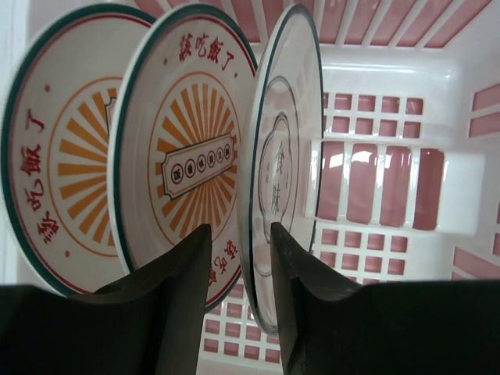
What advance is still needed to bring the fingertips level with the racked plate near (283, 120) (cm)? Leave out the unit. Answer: 7.0
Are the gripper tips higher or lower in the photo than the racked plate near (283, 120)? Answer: lower
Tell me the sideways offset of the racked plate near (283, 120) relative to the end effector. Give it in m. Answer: right by 0.025
